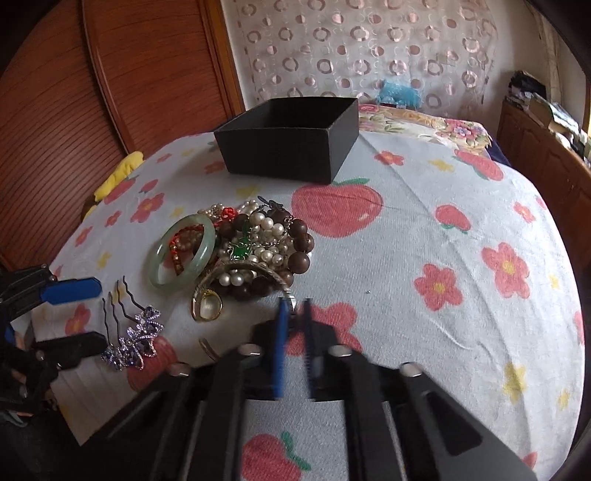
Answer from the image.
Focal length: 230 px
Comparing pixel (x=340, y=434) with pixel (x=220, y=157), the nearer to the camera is pixel (x=340, y=434).
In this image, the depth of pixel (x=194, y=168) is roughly 28.8 cm.
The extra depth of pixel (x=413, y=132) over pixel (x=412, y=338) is 76.9 cm.
